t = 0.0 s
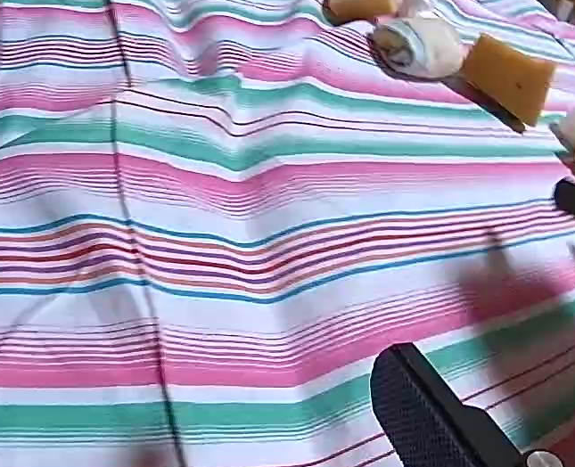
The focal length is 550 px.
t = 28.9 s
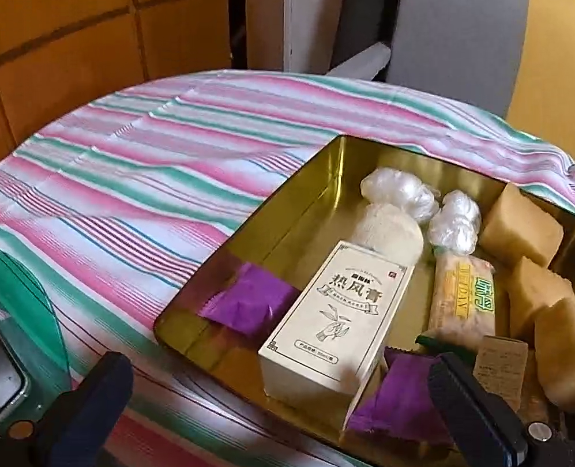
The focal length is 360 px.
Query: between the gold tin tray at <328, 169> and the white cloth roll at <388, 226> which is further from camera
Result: The gold tin tray
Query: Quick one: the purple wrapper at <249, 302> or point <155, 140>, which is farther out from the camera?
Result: Point <155, 140>
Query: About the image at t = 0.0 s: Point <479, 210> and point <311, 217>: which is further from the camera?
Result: Point <479, 210>
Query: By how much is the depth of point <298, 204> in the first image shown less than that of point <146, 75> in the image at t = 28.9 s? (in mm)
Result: 514 millimeters
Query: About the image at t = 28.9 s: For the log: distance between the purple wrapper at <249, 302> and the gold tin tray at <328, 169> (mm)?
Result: 183 millimeters
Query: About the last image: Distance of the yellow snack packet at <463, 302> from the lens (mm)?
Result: 221 millimeters
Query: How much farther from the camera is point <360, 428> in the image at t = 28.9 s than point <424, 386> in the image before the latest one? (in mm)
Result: 65 millimeters
